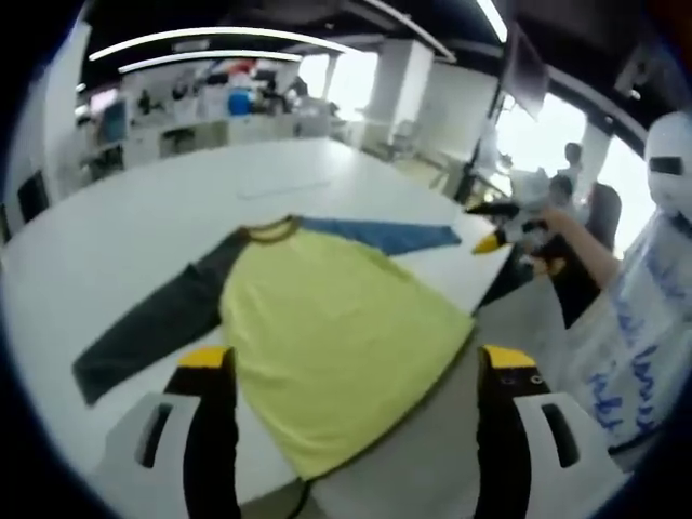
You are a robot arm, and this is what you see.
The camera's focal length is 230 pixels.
point [482, 92]-point [340, 385] closer to camera	point [340, 385]
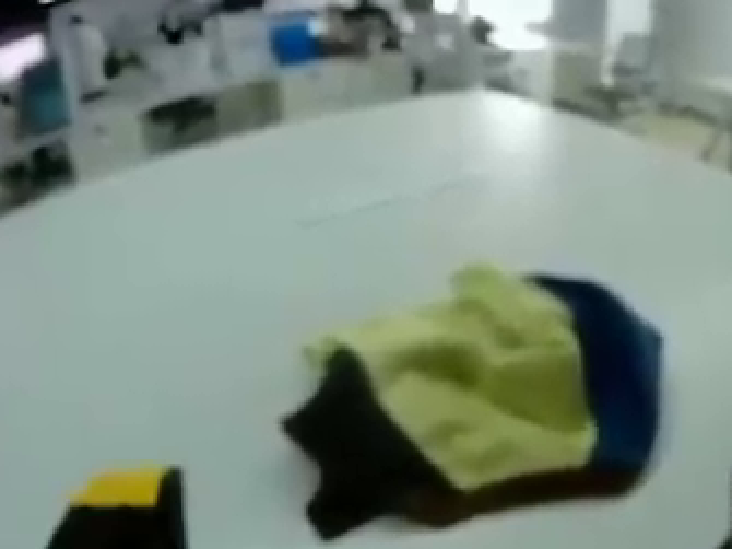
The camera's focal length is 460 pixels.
point [418, 429]-point [700, 31] closer to camera	point [418, 429]
